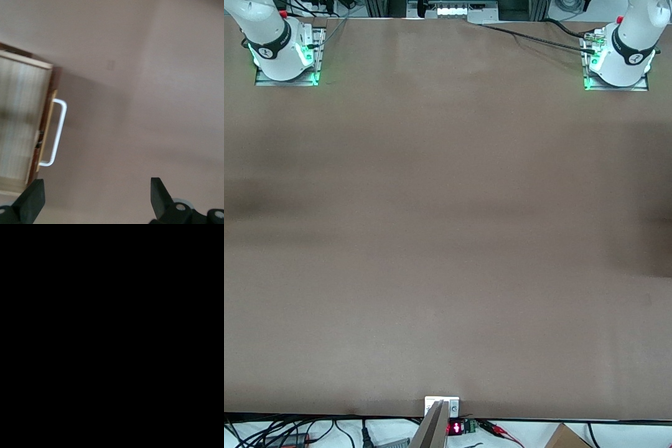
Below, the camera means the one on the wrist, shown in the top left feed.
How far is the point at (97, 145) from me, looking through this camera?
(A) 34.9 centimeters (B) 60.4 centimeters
(B) 60.4 centimeters
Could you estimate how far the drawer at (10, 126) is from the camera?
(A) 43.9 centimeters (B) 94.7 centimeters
(A) 43.9 centimeters
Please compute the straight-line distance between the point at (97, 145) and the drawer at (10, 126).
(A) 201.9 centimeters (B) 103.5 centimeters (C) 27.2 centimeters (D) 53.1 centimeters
(C) 27.2 centimeters
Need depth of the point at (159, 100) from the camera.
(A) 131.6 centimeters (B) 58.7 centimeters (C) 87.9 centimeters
(B) 58.7 centimeters
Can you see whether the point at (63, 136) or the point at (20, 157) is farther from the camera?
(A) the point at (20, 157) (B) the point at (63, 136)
(B) the point at (63, 136)
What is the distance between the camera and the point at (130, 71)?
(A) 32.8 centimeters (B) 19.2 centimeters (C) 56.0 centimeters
(C) 56.0 centimeters
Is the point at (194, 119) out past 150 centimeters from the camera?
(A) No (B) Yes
(A) No
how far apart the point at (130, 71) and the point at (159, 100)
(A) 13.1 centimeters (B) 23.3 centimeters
(A) 13.1 centimeters
